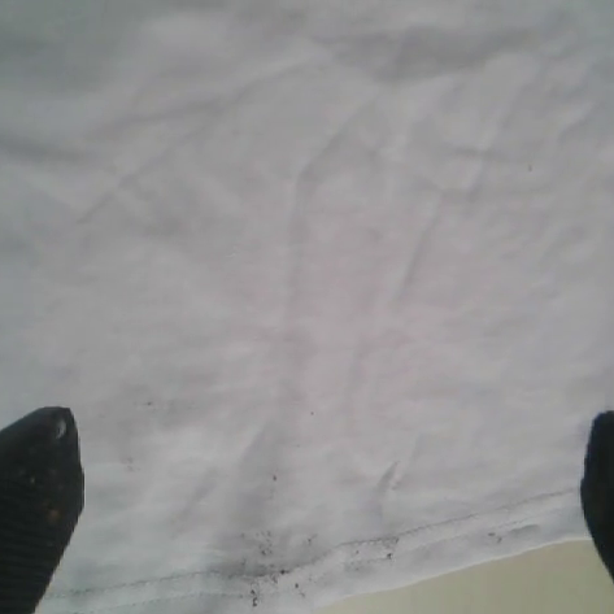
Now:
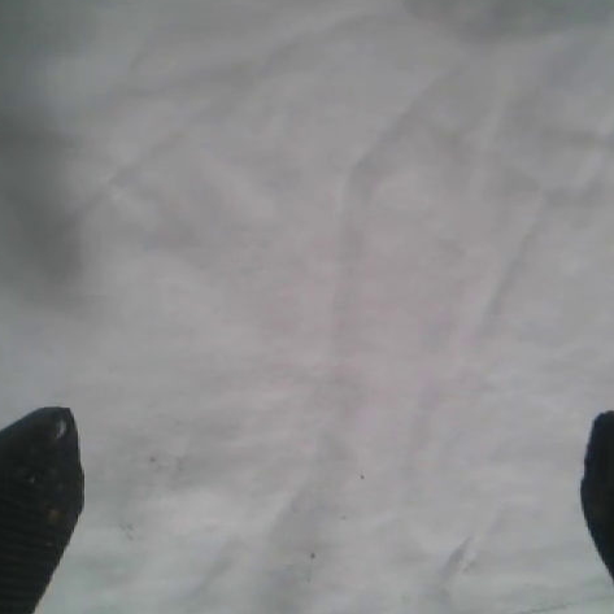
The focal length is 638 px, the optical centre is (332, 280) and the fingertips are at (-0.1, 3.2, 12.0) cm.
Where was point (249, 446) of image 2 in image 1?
[224, 391]
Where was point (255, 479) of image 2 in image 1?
[228, 418]
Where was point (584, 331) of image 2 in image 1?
[475, 296]
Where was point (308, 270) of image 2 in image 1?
[266, 252]
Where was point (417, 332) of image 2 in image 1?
[350, 299]
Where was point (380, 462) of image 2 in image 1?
[326, 402]
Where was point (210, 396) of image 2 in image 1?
[193, 351]
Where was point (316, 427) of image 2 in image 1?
[275, 375]
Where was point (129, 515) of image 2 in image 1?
[129, 450]
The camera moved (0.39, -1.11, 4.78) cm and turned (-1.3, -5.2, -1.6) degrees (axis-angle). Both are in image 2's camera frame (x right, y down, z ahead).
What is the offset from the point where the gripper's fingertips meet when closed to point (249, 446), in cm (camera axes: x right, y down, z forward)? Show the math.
Same point in image 1: (224, 391)
Lens distortion: small
Without the rotation = (224, 391) rotated by (1.3, 5.2, 1.6) degrees = (280, 373)
Shift in y = 373 - 446 = -73 px
Pixels from centre = 373 - 280 = 93 px
Depth = (focal length * move down - pixels from centre * move ahead) / shift = (638 * (-1.11) - 93 * 4.78) / (-73) = (-708.18 - 444.54) / (-73) = -1152.72 / (-73) = 15.8 cm
Right of the camera = (x - centre x) * depth / focal length = (249 - 332) * 15.8 / 638 = -2.1 cm
Down from the camera = (y - centre y) * depth / focal length = (446 - 280) * 15.8 / 638 = 4.1 cm
From the fingertips = (right, down, depth) - fingertips = (-2.1, 4.1, 15.8) - (-0.1, 3.2, 12.0) = (-2.0, 0.9, 3.8) cm
Between the fingers? no
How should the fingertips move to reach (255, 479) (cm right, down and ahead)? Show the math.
Same point in image 1: (228, 418)
Lens distortion: small
Without the rotation = (228, 418) rotated by (1.3, 5.2, 1.6) degrees = (284, 399)
Shift in y = 399 - 479 = -80 px
Pixels from centre = 399 - 280 = 119 px
Depth = (focal length * move down - pixels from centre * move ahead) / shift = (638 * (-1.11) - 119 * 4.78) / (-80) = (-708.18 - 568.82) / (-80) = -1277 / (-80) = 16.0 cm
Right of the camera = (x - centre x) * depth / focal length = (255 - 332) * 16.0 / 638 = -1.9 cm
Down from the camera = (y - centre y) * depth / focal length = (479 - 280) * 16.0 / 638 = 5.0 cm
From the fingertips = (right, down, depth) - fingertips = (-1.9, 5.0, 16.0) - (-0.1, 3.2, 12.0) = (-1.8, 1.8, 4.0) cm
Between the fingers? no
